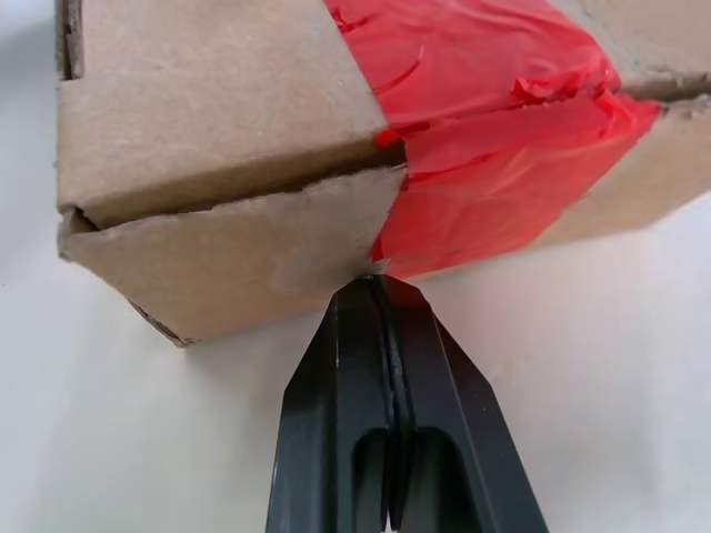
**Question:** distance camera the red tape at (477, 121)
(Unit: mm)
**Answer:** The red tape at (477, 121) sits about 62mm away.

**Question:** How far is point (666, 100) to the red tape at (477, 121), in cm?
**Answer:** It comes to 3.7cm.

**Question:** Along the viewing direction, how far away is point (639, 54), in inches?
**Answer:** That's 2.9in.

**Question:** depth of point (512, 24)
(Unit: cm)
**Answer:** Roughly 7.4cm from the viewpoint.

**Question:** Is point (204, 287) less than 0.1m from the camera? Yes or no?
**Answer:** Yes.

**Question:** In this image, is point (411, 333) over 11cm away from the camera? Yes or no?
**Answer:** No.

